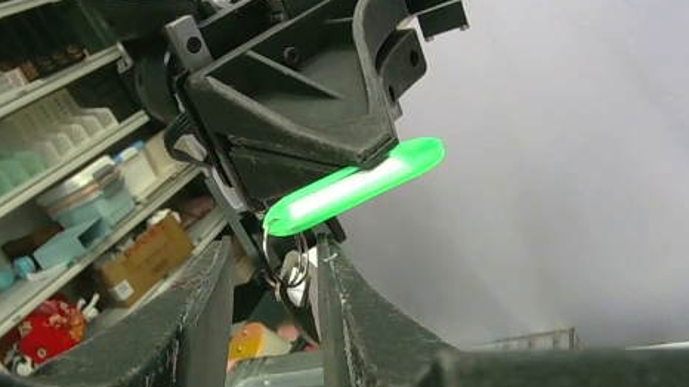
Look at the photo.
(1) how far forward must the claw go to be level with the green key tag at pixel (351,186)
Solution: ~0.5 inches
(2) Looking at the gripper, is the green key tag at pixel (351,186) off to its left or its right?
Solution: Right
